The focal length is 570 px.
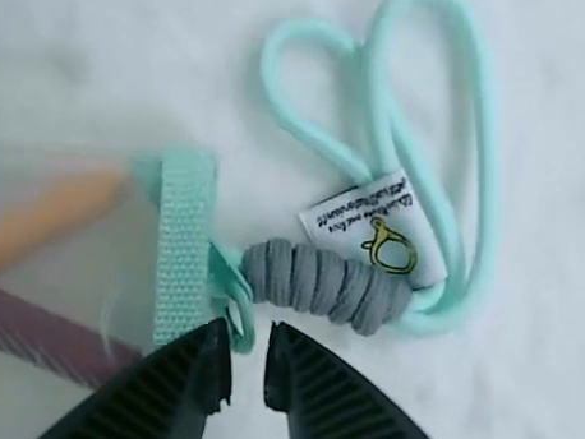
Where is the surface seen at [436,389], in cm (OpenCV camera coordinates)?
(4.1, 4.8, 16.4)

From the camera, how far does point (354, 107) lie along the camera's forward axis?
0.16m

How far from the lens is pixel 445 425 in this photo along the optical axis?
0.541 feet

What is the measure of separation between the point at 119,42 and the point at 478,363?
0.13 m

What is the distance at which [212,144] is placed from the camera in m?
0.16

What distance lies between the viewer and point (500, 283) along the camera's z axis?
165 mm

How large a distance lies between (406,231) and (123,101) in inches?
3.28

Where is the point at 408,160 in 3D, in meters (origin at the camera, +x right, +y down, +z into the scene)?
(0.031, -0.016, 0.160)

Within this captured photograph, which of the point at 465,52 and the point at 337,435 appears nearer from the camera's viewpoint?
the point at 337,435

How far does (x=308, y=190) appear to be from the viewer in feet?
0.52

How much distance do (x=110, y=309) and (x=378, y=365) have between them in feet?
0.25

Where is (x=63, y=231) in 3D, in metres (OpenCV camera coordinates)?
(-0.061, 0.003, 0.151)

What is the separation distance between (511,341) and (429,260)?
0.04m

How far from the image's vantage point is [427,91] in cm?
16.1

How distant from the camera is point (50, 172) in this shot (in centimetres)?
15.0

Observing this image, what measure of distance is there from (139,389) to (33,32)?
0.10 metres

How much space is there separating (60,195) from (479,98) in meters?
0.12

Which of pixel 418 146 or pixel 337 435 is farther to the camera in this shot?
pixel 418 146

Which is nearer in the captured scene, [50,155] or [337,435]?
[337,435]

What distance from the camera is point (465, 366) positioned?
16.5 cm

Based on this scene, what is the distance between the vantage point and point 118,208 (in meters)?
0.15
